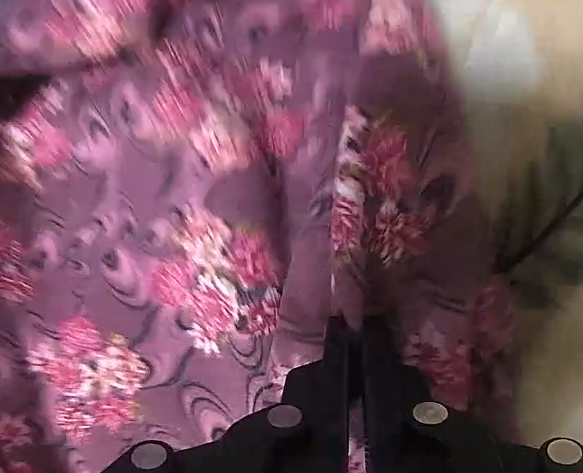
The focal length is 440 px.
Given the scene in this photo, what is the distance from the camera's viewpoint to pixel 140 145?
0.186m

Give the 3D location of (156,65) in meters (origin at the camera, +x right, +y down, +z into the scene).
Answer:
(-0.065, -0.079, 0.187)

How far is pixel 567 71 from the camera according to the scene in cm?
16.2

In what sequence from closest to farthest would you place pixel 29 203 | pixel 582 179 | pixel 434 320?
pixel 434 320
pixel 582 179
pixel 29 203

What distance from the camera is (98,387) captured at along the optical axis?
176 mm

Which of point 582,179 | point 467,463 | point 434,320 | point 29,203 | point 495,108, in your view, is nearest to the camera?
point 467,463

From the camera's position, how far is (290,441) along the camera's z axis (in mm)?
74

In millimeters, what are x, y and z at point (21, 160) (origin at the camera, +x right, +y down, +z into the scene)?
(-147, -38, 200)

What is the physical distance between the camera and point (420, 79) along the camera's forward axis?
0.139 m

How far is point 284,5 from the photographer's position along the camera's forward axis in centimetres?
18.0

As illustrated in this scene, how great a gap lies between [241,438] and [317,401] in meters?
0.019

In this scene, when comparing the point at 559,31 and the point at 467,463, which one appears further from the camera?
the point at 559,31

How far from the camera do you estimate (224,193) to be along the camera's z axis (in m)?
0.167

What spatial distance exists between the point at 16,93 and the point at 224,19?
0.125 meters

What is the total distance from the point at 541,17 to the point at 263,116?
144 mm

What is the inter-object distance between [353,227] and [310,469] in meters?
0.068

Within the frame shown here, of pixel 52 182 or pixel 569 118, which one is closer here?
pixel 569 118

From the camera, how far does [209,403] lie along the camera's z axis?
161 millimetres

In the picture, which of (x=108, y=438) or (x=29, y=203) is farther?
(x=29, y=203)

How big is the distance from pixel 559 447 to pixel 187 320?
0.140m

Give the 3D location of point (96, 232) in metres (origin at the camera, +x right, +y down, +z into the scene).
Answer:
(-0.090, -0.001, 0.188)

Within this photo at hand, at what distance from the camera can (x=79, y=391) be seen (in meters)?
0.177

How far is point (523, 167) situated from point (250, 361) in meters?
0.134
